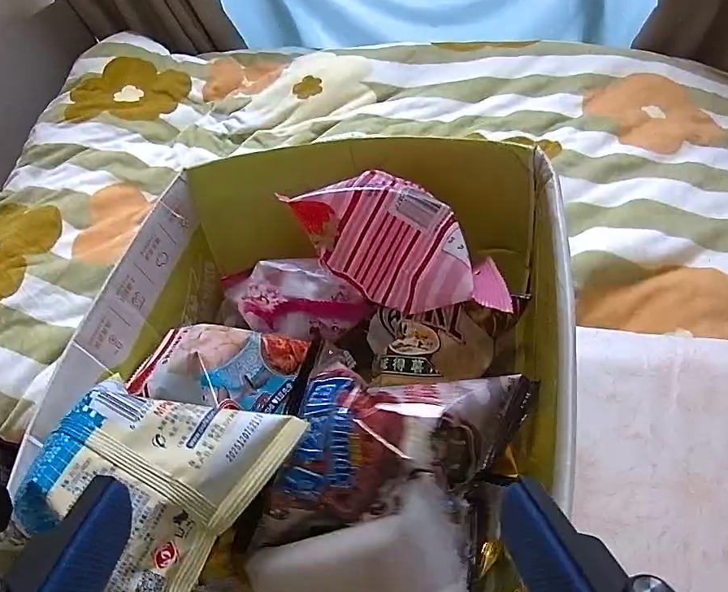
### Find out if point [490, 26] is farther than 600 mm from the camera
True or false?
True

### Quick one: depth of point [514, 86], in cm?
Looks like 96.2 cm.

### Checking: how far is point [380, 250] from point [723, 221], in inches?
I get 27.6 in.

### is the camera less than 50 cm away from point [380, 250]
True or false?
True

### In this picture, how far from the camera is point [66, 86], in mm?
1097 mm.

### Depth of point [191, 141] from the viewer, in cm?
I'd estimate 102.4 cm.

